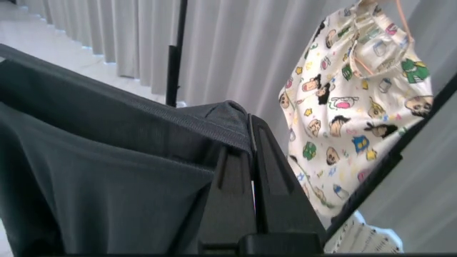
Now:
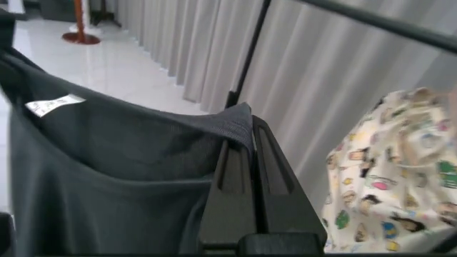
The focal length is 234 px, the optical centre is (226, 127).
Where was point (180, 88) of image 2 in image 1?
[112, 65]
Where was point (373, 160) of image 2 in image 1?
[328, 84]
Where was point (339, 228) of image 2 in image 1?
[308, 159]
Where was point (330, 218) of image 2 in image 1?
[298, 153]
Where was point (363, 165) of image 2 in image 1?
[319, 92]
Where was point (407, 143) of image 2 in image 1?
[360, 56]
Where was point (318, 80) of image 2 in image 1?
[258, 28]
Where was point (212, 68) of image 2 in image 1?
[144, 36]
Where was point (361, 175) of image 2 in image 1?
[320, 103]
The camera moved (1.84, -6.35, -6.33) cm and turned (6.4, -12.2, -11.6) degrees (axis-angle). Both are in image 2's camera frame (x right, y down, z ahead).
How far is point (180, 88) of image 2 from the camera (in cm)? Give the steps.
In image 1: (112, 65)
Lens distortion: small
Corrected for the turn = (112, 65) rotated by (-6.4, 12.2, 11.6) degrees = (181, 81)
Disparity in y = 81 - 88 = -7 px, too small to triangulate
Estimated depth ≈ 241.9 cm
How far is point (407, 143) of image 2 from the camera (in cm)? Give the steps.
In image 1: (360, 56)
Lens distortion: small
Corrected for the turn = (360, 56) rotated by (-6.4, 12.2, 11.6) degrees = (444, 112)
Disparity in x = 444 - 407 = 37 px
Pixels from centre = 444 - 226 = 218 px
Depth = (focal length × move right - pixels from centre × move ahead) / disparity = (234 × 1.84 - 218 × (-6.33)) / 37 = (430.56 - (-1379.94)) / 37 = 1810.5 / 37 = 48.9 cm
